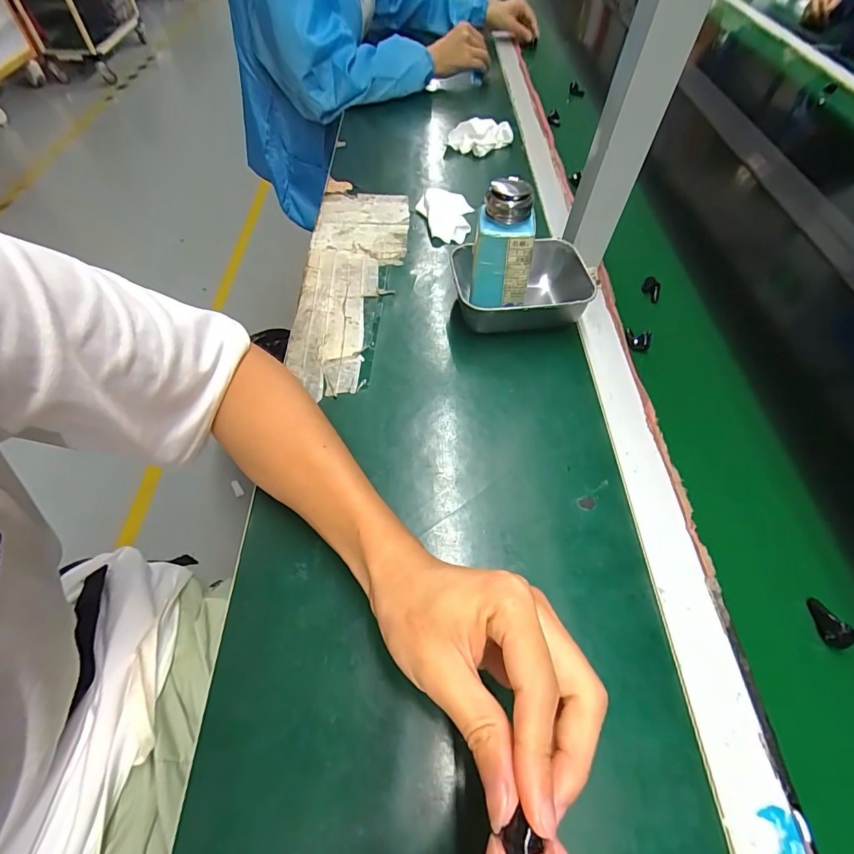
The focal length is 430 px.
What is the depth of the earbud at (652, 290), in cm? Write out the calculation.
Edges: (652, 276), (652, 303)
Actual span ≈ 3.2 cm
Span in pixels = 303 - 276 = 27 px
Distance = focal length × actual span / span in pixels = 430 × 3.2 / 27 = 51.0 cm
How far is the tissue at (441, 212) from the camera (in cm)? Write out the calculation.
Edges: (416, 211), (474, 211)
Actual span ≈ 7.5 cm
Span in pixels = 474 - 416 = 58 px
Distance = focal length × actual span / span in pixels = 430 × 7.5 / 58 = 55.6 cm
